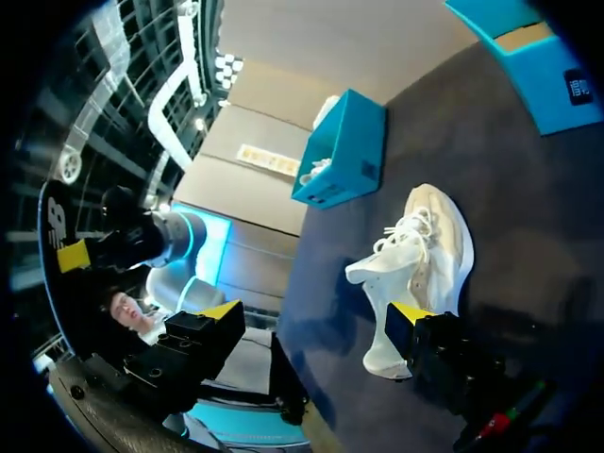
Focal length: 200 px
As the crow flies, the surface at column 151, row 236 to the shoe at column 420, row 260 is 0.35m.
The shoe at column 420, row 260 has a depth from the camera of 0.19m.
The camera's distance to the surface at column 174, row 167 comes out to 5.17m.
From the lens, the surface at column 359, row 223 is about 0.53m away.
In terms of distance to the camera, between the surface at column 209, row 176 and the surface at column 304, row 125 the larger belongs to the surface at column 304, row 125.
